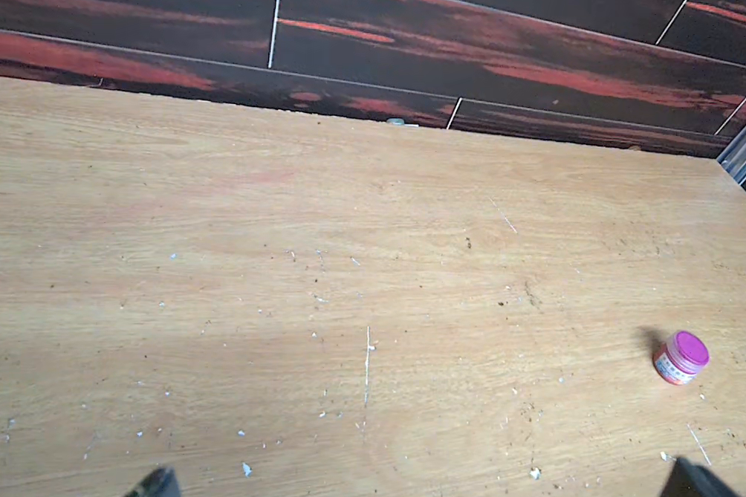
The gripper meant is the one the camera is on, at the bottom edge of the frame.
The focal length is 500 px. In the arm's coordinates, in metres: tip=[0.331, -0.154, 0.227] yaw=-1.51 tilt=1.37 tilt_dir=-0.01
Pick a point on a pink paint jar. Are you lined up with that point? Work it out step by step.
Pink paint jar: at (680, 360)
Where the gripper would land if lowered vertically: below the image
Gap right in the image ~ 0.292 m
Gap up in the image ~ 0.209 m
Image right, in the arm's axes = (cos(yaw), sin(yaw)) = (cos(-1.51), sin(-1.51)) = (0.061, -0.998)
Image up, in the arm's axes = (-sin(yaw), cos(yaw)) = (0.998, 0.061)
Move = gap right * image right + gap up * image up = 0.292 * (0.061, -0.998) + 0.209 * (0.998, 0.061) = (0.226, -0.279) m
Goal = tip + move = (0.331, -0.154) + (0.226, -0.279) = (0.557, -0.433) m
Length of the move = sqrt(0.226**2 + (-0.279)**2) = 0.359 m
Lined up (within 0.02 m)? 0.359 >= 0.02, so no
